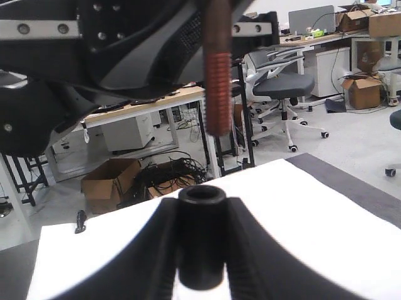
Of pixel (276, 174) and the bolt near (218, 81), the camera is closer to the bolt near (218, 81).
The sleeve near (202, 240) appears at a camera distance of 10.4 centimetres.
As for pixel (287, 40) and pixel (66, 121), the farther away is pixel (287, 40).
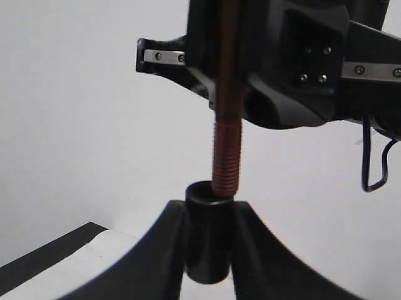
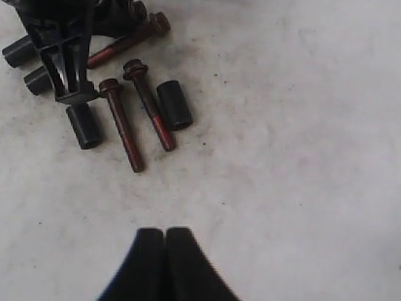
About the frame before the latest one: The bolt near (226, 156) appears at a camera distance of 10.2 centimetres.
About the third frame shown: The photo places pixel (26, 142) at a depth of 37.7 centimetres.
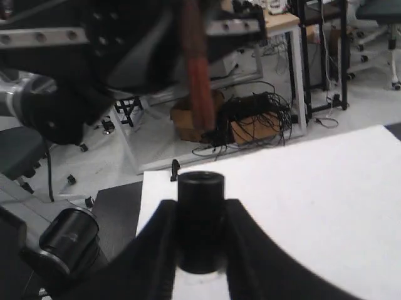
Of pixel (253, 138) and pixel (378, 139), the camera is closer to pixel (378, 139).
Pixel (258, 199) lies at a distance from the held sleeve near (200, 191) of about 56.6 centimetres.
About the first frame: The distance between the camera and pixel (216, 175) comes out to 209.1 centimetres.
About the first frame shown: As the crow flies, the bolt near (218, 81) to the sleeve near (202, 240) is 5.4 centimetres.
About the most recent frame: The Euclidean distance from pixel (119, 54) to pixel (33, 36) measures 4.8 centimetres.
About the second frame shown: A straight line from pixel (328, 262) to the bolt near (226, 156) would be 64.2 centimetres long.
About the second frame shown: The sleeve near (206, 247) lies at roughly 10.4 centimetres from the camera.
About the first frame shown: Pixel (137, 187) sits 206.2 centimetres from the camera.
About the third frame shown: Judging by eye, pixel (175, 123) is 34.1 centimetres from the camera.
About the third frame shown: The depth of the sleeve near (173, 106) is 34.3 centimetres.
